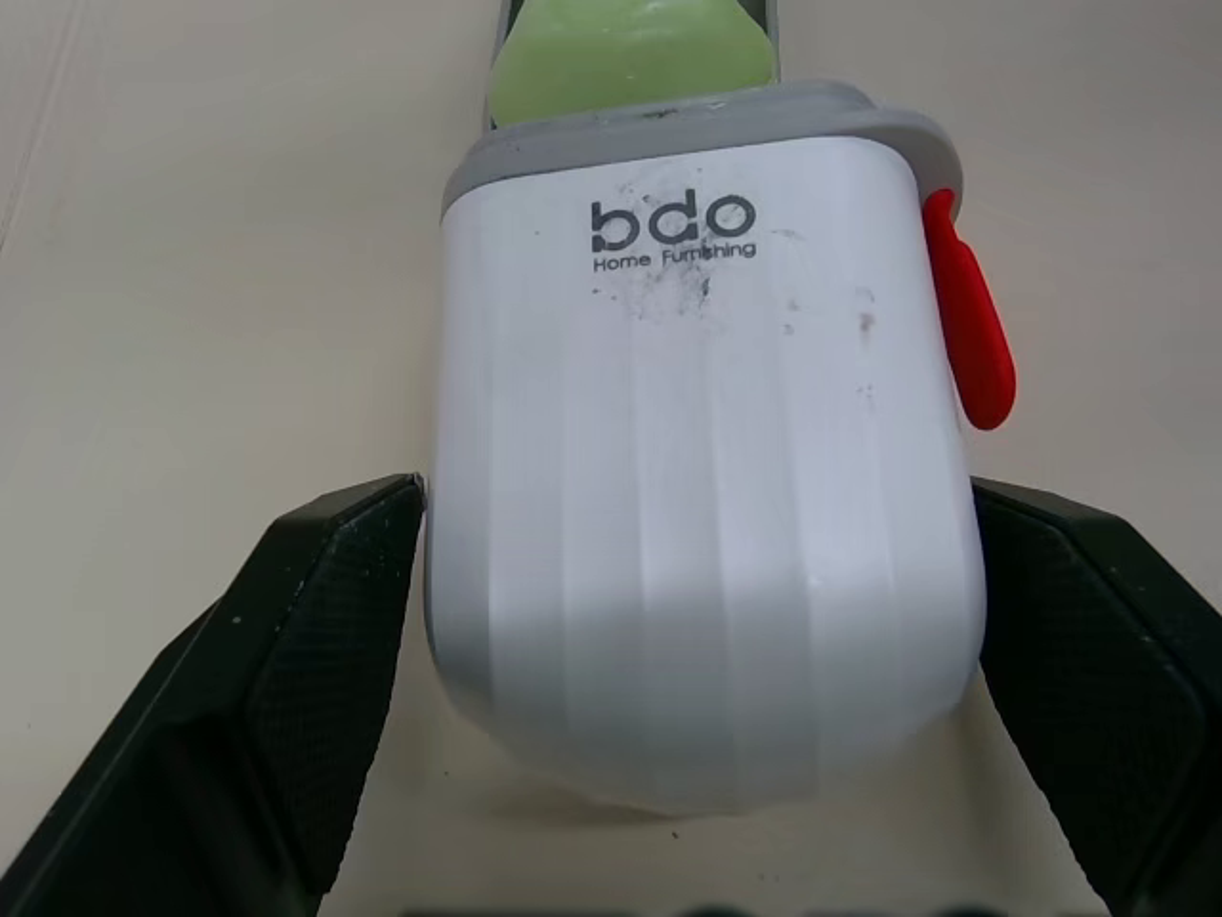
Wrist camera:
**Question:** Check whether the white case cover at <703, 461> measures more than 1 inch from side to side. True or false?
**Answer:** true

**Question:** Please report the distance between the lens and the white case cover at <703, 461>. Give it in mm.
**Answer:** The camera is 76 millimetres from the white case cover at <703, 461>.

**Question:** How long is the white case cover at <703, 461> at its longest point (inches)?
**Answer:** That's around 3.3 inches.

